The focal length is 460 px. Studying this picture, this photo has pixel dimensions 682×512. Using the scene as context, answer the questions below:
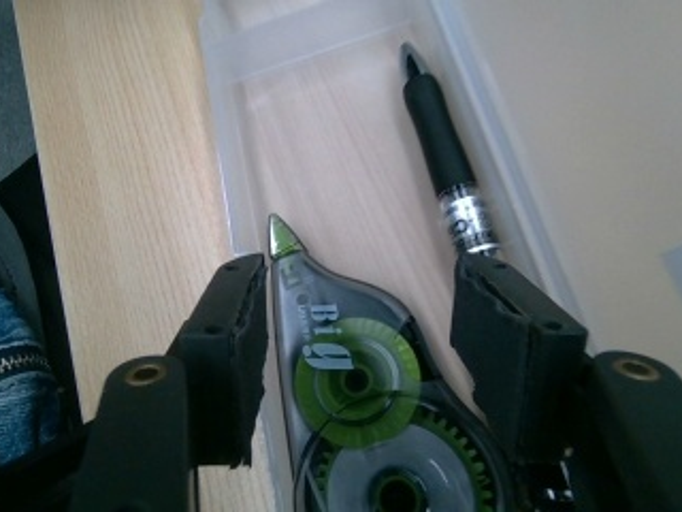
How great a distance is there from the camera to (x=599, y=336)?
0.121 meters

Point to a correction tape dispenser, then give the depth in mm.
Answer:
(350, 374), 87 mm

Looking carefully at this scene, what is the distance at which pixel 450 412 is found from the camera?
0.083m

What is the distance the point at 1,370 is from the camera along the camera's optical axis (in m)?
0.178

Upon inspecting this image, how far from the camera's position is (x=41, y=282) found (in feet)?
0.756

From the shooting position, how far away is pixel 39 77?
0.185 metres

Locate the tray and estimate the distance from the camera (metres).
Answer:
[233,129], 0.159 metres

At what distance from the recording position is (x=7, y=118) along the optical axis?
3.890ft

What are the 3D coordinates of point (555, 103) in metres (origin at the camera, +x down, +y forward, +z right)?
(-0.046, 0.143, 0.065)

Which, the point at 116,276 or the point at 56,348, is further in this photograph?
the point at 56,348

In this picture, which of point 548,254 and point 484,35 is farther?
point 484,35

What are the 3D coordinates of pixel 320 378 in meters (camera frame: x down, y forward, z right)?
(0.023, 0.088, -0.004)

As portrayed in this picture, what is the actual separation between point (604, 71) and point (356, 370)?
123mm

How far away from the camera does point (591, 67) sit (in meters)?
0.144

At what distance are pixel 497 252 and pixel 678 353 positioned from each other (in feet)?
0.160

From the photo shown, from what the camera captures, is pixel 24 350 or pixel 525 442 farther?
pixel 24 350

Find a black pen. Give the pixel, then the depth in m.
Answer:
[442,137], 0.136 m

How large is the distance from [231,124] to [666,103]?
0.134 metres

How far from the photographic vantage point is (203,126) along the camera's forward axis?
0.162 meters

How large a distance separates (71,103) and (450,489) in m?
0.188
